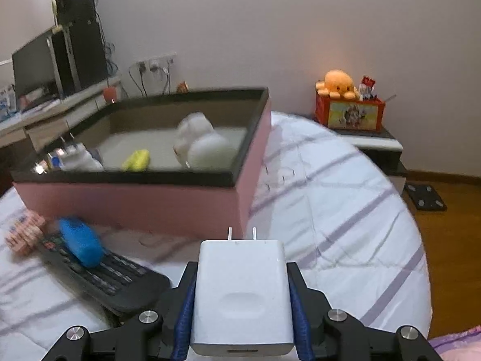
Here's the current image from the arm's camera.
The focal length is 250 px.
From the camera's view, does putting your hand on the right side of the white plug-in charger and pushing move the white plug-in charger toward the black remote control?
yes
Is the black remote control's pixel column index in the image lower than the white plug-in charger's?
yes
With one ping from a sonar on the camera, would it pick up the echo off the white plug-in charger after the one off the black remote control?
no
